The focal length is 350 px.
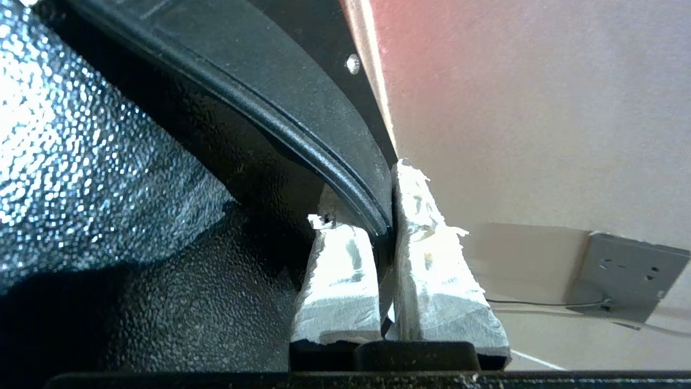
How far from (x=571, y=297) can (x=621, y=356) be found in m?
0.158

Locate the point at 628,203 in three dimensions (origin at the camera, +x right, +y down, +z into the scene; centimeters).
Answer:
(31.5, 1.0, 38.2)

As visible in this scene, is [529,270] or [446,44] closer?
[446,44]

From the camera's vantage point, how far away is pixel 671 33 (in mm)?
275

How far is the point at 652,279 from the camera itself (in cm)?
43.0

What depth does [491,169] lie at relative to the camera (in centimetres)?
42.6

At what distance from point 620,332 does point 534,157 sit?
0.344 metres

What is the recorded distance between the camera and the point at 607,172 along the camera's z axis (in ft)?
1.211

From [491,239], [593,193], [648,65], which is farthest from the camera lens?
[491,239]

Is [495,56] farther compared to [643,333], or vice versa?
[643,333]

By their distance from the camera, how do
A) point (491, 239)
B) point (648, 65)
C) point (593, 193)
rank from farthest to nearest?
1. point (491, 239)
2. point (593, 193)
3. point (648, 65)

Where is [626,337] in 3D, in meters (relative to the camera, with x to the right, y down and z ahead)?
(0.424, 0.215, 0.517)

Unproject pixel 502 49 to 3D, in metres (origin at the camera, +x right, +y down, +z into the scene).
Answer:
(0.151, -0.140, 0.332)

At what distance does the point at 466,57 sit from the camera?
1.155 feet

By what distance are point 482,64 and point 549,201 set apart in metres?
0.192

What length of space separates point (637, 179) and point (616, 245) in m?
0.103

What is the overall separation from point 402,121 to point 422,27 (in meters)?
0.115

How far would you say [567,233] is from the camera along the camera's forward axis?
17.43 inches

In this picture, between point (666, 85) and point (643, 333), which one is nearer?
point (666, 85)

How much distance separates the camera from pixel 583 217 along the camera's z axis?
1.372ft

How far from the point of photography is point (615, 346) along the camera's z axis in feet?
1.776

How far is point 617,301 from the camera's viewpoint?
1.573 feet

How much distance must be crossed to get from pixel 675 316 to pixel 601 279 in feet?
0.319
